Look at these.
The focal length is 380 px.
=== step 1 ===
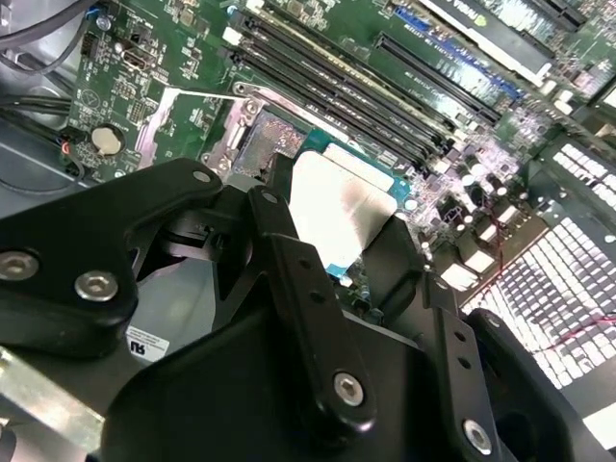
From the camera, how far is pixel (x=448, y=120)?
24.2cm.
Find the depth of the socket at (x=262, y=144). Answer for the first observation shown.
25.9cm.
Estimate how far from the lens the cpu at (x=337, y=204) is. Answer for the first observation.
15.2cm.
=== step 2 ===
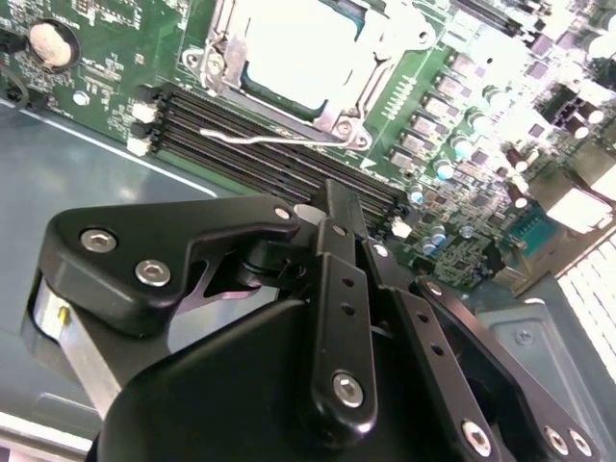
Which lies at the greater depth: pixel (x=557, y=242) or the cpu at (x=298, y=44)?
Pixel (x=557, y=242).
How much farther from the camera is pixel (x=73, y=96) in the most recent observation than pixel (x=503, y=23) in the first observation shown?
5.3cm.
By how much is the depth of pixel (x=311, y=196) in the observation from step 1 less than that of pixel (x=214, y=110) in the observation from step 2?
4.9cm.
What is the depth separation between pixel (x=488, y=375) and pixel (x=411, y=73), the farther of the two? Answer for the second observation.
8.1cm.
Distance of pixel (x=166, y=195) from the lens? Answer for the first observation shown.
9.4cm.
